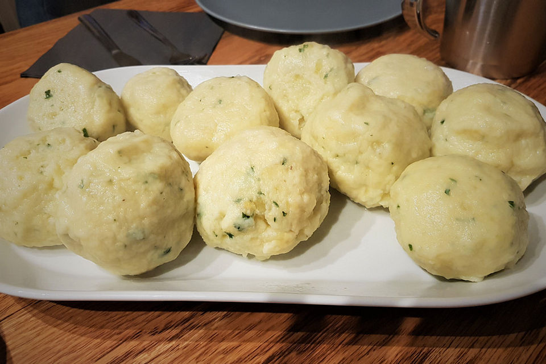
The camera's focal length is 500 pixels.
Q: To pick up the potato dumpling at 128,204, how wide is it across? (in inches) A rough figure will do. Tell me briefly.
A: For the potato dumpling at 128,204, the width is 3 inches.
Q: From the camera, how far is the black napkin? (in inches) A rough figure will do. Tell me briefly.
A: From where the picture was taken, the black napkin is about 20 inches away.
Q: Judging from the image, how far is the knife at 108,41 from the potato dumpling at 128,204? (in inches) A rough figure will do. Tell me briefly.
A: As the crow flies, the knife at 108,41 to the potato dumpling at 128,204 is 11 inches.
